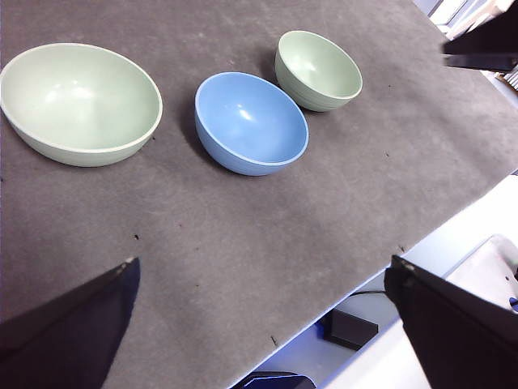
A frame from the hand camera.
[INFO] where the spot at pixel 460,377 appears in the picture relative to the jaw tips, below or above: below
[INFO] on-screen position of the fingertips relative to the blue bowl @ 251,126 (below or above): below
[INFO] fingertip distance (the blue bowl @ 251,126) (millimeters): 360
